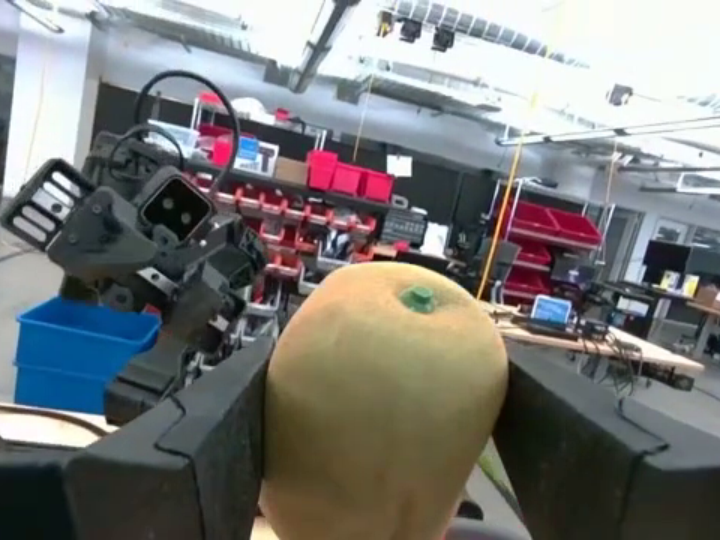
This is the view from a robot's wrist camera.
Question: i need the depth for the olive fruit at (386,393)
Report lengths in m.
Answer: about 0.08 meters

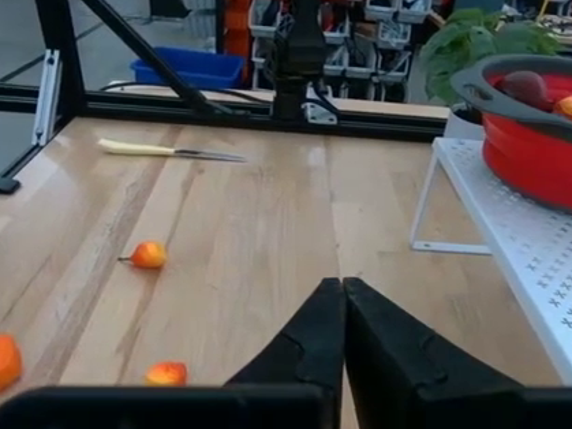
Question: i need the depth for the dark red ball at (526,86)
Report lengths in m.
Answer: about 0.37 meters

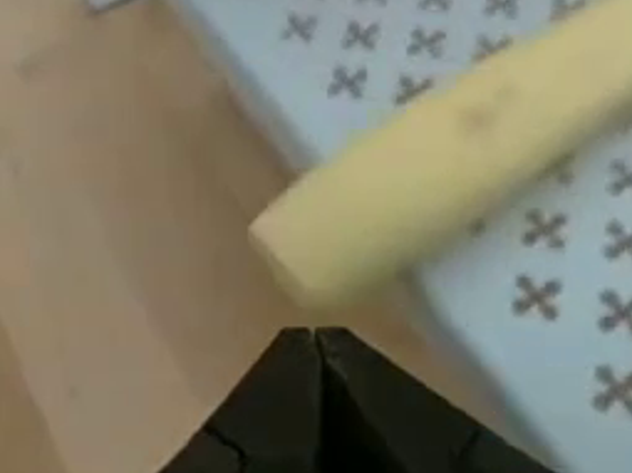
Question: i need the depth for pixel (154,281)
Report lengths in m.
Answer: about 0.27 meters

